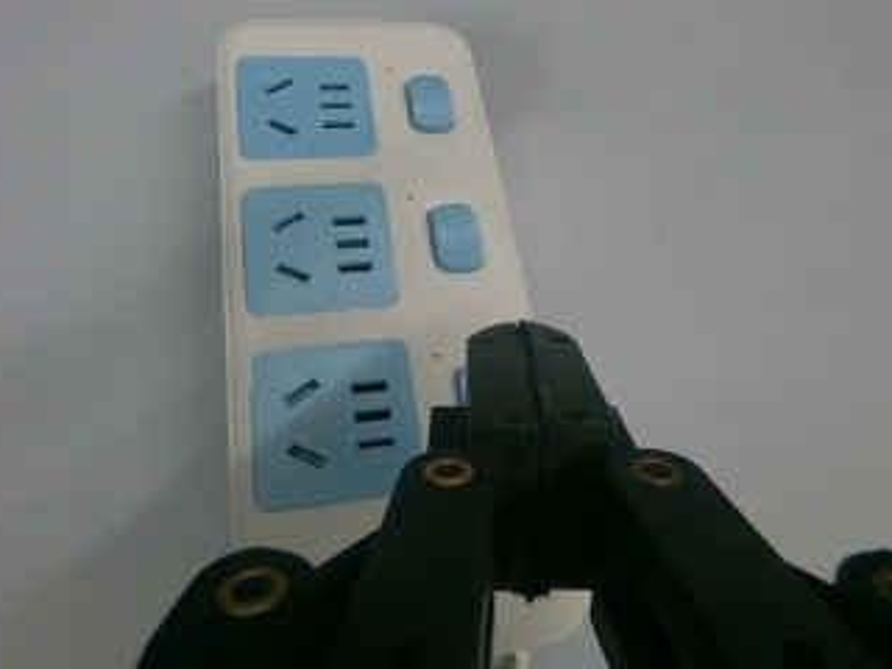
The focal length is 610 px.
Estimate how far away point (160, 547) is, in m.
0.137
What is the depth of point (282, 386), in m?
0.128
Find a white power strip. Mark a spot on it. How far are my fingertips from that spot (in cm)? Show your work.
Where the fingertips would meet: at (515, 369), depth ≈ 11.2 cm
White power strip: at (358, 280), depth ≈ 13.9 cm
Ahead = object depth − fingertip depth = 13.9 − 11.2 = 2.7 cm
Right of the fingertips ≈ -3.4 cm
Down from the fingertips ≈ -1.9 cm
Distance = √(ahead² + right² + down²) = √(2.7² + (-3.4)² + (-1.9)²) = 4.7 cm
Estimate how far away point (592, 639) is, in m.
0.142
